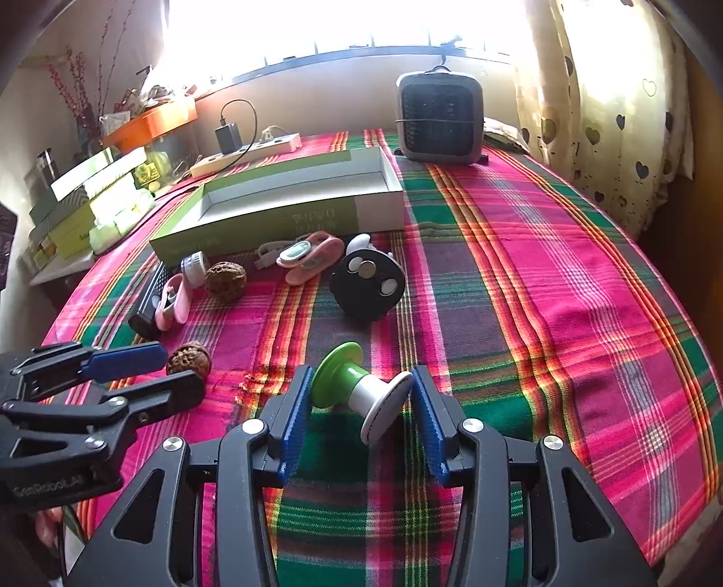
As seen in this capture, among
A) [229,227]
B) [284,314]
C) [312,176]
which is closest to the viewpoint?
[284,314]

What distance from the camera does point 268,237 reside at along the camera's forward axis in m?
0.221

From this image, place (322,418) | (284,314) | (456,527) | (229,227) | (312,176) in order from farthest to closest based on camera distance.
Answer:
(312,176), (229,227), (284,314), (322,418), (456,527)

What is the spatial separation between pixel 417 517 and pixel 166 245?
281mm

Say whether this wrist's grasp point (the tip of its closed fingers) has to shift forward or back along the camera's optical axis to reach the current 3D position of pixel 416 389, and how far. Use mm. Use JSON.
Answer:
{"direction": "back", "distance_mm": 27}

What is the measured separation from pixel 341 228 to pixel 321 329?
94mm

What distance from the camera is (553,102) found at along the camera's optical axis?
30.1cm

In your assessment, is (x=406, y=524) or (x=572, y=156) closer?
(x=406, y=524)

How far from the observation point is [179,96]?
442 millimetres

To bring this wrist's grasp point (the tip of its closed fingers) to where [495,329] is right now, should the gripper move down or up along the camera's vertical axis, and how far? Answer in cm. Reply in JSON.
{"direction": "up", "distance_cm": 2.1}

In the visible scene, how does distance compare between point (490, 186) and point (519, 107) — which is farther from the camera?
point (519, 107)

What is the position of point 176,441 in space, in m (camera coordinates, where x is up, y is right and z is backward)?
(-0.042, -0.055, -0.064)

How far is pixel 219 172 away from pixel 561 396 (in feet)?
2.063

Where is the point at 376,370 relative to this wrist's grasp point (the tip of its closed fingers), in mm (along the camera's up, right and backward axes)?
(3, 8, -9)

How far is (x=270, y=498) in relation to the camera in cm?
9.5

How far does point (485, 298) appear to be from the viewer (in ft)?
0.531

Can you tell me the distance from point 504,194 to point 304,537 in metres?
0.333

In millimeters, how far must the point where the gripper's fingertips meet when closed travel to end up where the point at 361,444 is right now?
32

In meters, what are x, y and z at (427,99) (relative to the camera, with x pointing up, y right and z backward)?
(0.257, 0.086, -0.274)

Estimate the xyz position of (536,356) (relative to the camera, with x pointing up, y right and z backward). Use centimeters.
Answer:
(-2.9, 9.5, -12.6)

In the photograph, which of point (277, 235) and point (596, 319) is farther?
point (277, 235)

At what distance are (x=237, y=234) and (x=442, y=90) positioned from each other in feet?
0.965

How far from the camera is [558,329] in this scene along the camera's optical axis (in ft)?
0.442

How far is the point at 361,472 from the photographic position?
0.101m

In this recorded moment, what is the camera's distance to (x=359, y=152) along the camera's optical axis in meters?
0.299

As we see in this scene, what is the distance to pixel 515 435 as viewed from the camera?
0.329 ft

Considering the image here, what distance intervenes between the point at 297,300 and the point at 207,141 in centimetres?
74.4
